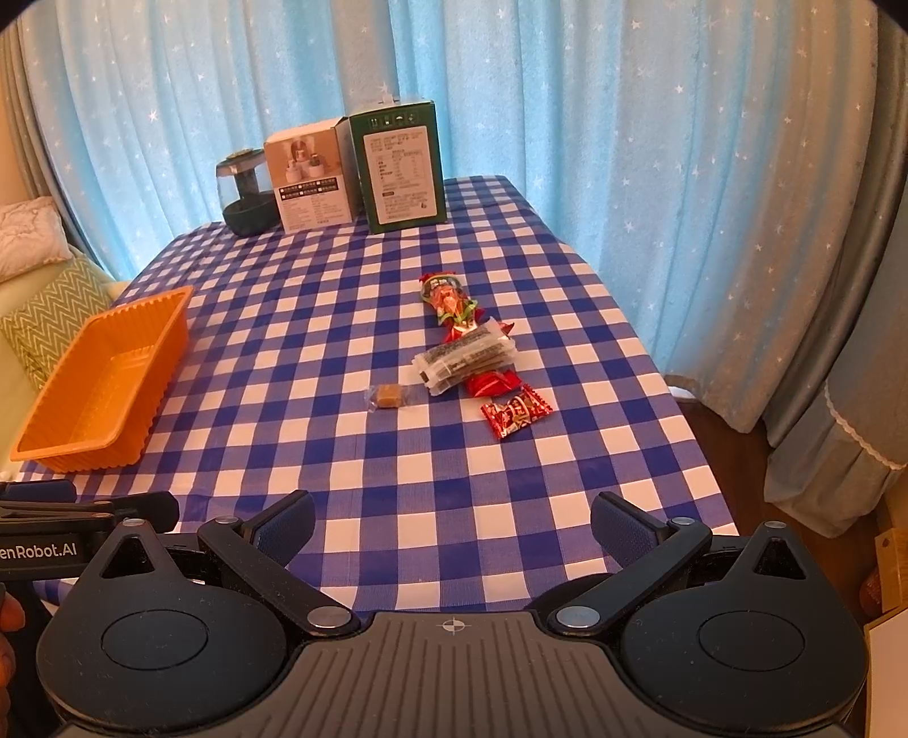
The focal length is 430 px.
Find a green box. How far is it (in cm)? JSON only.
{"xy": [395, 139], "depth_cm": 55.4}
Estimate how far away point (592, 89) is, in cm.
69.2
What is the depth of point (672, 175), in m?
0.773
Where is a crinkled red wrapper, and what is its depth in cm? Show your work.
Position in the image: (525, 408)
Edge pixels: (489, 424), (540, 396)
Span in pixels = √((540 − 489)² + (424 − 396)²) = 58 px
Physical span ≈ 5.2 cm
Distance from the camera = focal length × physical span ÷ span in pixels = 430 × 5.2 ÷ 58 = 38.6 cm
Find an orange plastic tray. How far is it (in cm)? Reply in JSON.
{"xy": [96, 408], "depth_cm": 42.4}
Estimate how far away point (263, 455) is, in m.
0.361
